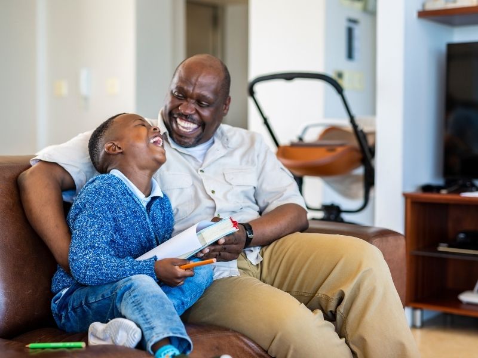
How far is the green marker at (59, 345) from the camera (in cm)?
185.0
